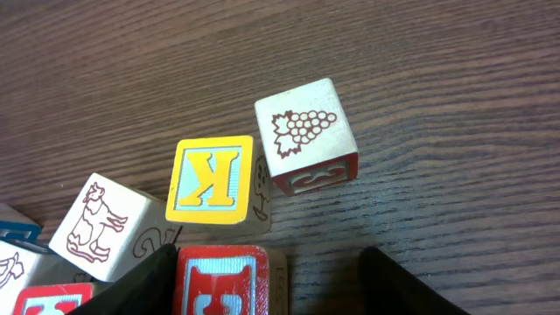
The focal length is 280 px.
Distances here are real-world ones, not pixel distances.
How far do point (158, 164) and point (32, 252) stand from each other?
0.189ft

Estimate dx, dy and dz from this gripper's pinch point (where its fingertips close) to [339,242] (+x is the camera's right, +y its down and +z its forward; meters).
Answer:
(0.024, -0.002, 0.014)

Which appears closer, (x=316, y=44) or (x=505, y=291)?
(x=505, y=291)

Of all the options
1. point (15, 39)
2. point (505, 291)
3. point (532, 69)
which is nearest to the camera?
point (505, 291)

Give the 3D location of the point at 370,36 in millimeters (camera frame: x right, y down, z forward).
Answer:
(46, -60, 140)

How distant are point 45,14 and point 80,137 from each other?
126mm

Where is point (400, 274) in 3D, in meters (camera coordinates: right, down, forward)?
(0.032, 0.031, 0.074)

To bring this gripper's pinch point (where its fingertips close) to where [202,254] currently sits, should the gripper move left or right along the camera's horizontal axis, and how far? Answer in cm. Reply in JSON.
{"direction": "left", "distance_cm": 2.3}

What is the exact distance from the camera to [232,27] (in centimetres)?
16.3

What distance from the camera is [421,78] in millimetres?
126

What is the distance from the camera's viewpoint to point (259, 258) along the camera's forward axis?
3.29 inches

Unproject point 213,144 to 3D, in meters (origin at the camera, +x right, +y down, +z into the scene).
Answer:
(-0.023, -0.004, 0.101)

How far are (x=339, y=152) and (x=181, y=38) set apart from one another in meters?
0.13

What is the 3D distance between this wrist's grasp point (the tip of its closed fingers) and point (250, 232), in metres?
0.02

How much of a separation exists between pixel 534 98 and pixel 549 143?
0.02 m

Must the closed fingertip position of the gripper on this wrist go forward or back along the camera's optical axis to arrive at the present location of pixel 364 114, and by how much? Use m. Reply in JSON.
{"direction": "forward", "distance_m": 0.031}

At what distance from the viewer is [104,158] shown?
0.15m

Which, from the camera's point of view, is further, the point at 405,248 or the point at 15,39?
the point at 15,39

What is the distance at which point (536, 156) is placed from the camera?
0.10 meters

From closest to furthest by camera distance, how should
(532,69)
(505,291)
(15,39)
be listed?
(505,291), (532,69), (15,39)

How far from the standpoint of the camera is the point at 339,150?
92 mm

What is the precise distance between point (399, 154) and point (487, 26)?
0.08 m

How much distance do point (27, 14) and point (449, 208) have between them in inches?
11.99

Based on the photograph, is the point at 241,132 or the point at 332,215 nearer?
the point at 332,215

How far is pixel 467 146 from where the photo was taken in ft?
0.36

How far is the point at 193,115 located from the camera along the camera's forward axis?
0.15 metres

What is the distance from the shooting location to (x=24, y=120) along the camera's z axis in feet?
0.56
